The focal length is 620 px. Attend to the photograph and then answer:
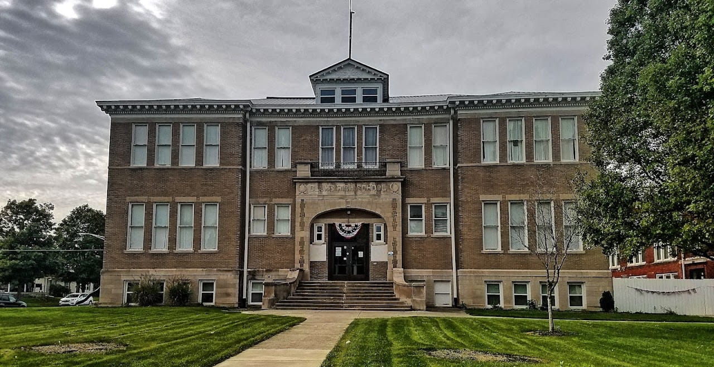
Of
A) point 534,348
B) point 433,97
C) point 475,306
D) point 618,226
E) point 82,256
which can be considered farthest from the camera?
point 82,256

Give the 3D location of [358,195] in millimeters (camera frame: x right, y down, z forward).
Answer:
(94, 574, 29781)

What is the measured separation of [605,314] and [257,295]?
15.5 meters

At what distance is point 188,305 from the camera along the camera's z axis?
92.8 feet

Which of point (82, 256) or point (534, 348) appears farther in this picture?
point (82, 256)

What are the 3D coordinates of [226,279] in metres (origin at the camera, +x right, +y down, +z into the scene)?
(-6.14, 4.54, 29.31)

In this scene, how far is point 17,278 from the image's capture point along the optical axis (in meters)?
52.7

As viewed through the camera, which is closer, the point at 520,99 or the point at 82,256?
the point at 520,99

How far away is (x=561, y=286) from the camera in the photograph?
91.8 ft

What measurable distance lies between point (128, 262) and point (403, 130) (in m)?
14.7

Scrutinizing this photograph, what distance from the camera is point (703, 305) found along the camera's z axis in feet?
94.3

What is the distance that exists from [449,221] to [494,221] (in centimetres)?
209

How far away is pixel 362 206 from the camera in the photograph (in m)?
29.7

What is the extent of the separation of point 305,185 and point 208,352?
18376 millimetres

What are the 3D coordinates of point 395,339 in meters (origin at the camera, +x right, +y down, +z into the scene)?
(0.91, 3.66, 14.53)

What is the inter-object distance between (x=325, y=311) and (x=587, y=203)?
11.0 m

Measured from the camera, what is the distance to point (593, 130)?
19.9 meters

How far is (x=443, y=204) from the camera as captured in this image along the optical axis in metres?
29.8

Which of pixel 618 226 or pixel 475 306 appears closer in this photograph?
pixel 618 226

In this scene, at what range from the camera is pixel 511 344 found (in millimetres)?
14156

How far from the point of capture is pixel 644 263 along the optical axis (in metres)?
43.3

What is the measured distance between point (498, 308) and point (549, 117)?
9.13 m

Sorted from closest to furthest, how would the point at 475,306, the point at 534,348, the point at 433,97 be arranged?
the point at 534,348 < the point at 475,306 < the point at 433,97
